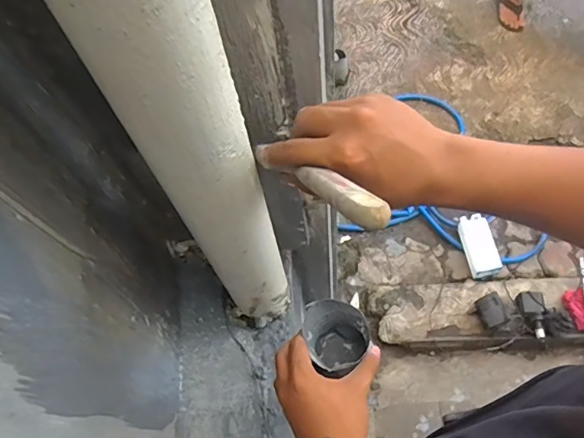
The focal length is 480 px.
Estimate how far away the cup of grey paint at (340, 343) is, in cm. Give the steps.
Endpoints: (335, 299), (335, 378)
Real span ~ 8.8 cm
Span in the image = 378 - 299 = 79 px
Distance from the camera = focal length * real span / span in the image = 480 * 8.8 / 79 = 53.5 cm
